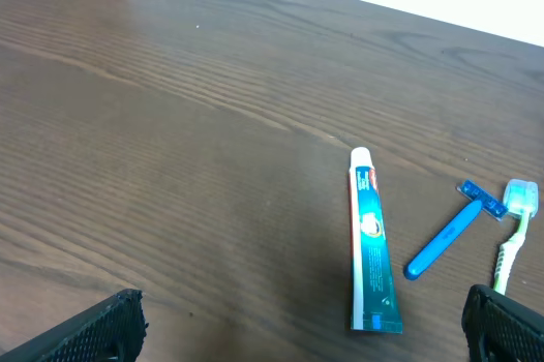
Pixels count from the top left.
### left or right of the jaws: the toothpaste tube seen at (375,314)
right

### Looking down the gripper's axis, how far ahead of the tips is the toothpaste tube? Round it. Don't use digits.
eight centimetres

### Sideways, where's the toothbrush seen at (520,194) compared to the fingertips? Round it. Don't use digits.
nineteen centimetres to the right

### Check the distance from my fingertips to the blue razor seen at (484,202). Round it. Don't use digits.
twenty-four centimetres

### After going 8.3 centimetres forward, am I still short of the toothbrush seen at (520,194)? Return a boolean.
true

